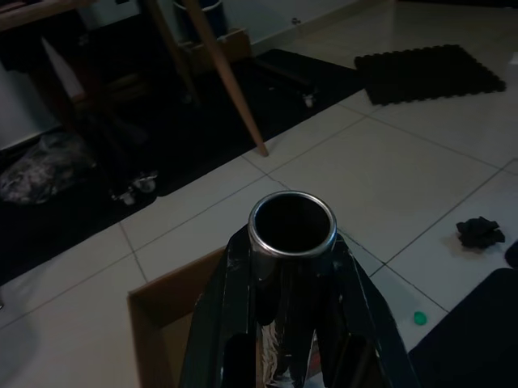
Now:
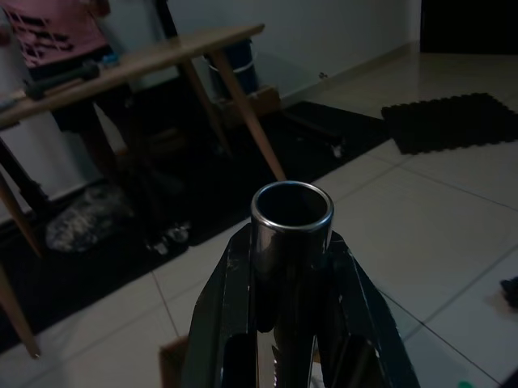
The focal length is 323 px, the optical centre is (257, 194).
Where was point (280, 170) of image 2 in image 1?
[252, 120]
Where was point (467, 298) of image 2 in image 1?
[426, 240]
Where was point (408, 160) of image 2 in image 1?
[378, 111]
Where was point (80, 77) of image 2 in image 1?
[22, 1]
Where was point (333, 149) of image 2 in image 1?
[305, 99]
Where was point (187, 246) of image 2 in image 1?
[155, 196]
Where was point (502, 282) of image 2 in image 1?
[457, 224]
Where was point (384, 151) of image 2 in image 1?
[355, 101]
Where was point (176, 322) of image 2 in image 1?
[145, 269]
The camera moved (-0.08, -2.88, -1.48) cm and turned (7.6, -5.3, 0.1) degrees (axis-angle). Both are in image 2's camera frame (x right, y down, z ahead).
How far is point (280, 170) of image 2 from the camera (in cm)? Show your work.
In image 1: (252, 120)
Lens distortion: small
Corrected for the turn = (252, 120) rotated by (-7.6, 5.3, -0.1) degrees = (282, 164)
Parallax in y = 164 - 170 = -6 px, too small to triangulate
Estimated depth ≈ 112.6 cm
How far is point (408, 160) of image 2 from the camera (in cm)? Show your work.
In image 1: (378, 111)
Lens distortion: small
Corrected for the turn = (378, 111) rotated by (-7.6, 5.3, -0.1) degrees = (410, 153)
Parallax in y = 153 - 160 = -7 px, too small to triangulate
Estimated depth ≈ 121.6 cm
